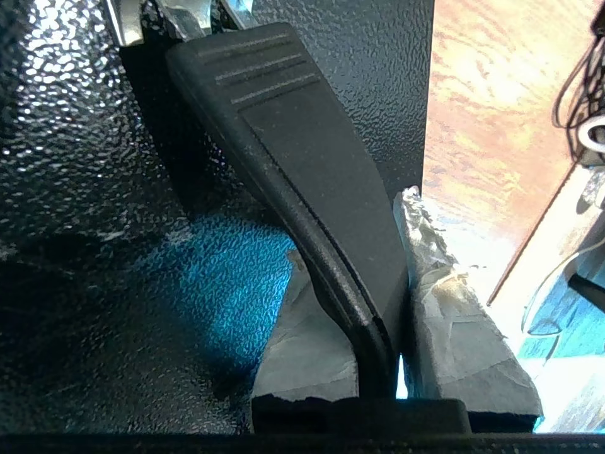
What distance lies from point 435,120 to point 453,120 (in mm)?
33

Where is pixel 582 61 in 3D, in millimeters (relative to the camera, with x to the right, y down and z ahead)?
(412, -244, 568)

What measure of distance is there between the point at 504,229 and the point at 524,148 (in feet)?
0.46

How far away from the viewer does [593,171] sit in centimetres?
70.0

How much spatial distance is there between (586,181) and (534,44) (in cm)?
33.6

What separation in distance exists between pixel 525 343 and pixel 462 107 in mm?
662

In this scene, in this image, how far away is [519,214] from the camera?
2.195 feet

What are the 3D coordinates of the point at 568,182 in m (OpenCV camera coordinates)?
(0.479, -0.080, 0.699)

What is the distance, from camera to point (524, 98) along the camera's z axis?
0.56 metres

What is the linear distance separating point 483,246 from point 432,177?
20.5cm

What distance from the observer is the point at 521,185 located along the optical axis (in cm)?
63.6

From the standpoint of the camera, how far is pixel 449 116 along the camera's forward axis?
1.619 feet

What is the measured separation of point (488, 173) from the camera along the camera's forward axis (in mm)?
580

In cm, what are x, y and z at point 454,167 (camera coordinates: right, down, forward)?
(20.3, -8.0, 53.5)

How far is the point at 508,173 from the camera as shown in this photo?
60.4 cm

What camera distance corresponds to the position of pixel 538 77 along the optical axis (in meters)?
0.55

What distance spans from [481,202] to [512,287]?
10.28 inches

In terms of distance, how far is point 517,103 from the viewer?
550 millimetres
